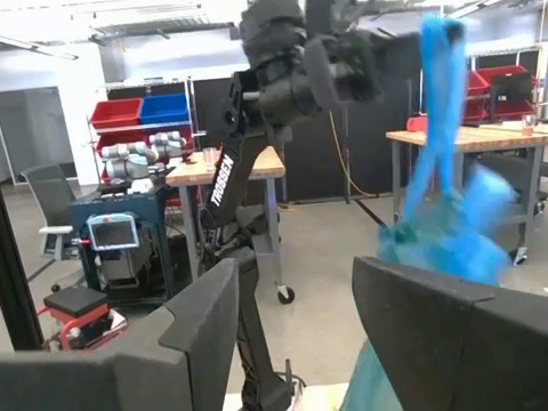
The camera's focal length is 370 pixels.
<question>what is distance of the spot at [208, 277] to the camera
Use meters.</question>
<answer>0.091 meters.</answer>
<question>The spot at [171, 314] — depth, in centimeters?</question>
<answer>7.2 centimeters.</answer>
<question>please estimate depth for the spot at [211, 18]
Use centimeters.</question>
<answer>487.8 centimeters.</answer>
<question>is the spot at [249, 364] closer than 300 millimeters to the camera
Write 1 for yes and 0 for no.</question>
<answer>0</answer>
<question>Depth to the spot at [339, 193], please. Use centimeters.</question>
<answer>525.3 centimeters.</answer>
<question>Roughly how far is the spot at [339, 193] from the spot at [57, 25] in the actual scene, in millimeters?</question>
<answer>4387 millimeters.</answer>
